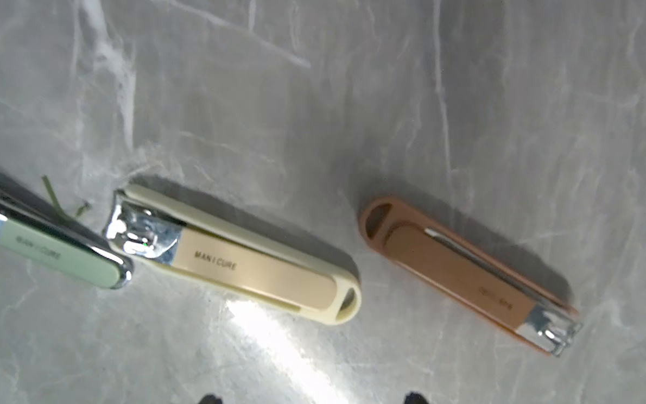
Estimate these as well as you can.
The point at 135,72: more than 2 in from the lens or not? yes
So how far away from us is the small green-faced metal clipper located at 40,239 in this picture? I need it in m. I'd estimate 0.12 m.
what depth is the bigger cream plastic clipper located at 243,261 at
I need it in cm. 12 cm from the camera.
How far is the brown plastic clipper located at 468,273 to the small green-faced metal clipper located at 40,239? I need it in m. ~0.15 m
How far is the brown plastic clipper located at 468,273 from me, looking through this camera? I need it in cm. Estimated at 12 cm.
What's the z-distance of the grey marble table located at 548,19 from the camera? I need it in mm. Close to 118 mm.
